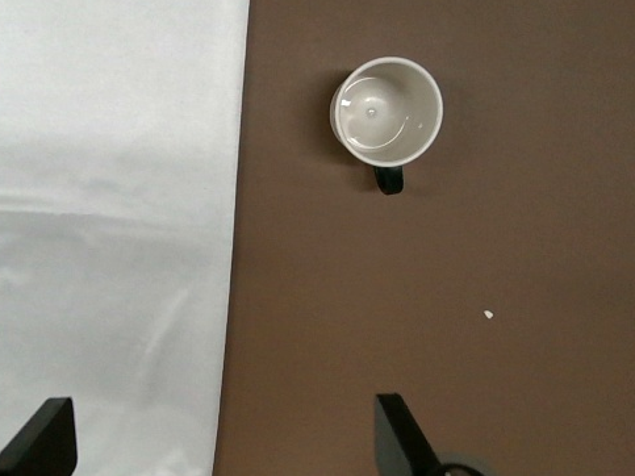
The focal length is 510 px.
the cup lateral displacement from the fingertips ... Right: 145 mm
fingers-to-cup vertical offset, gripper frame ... Up: 121 mm
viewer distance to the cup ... 528 mm
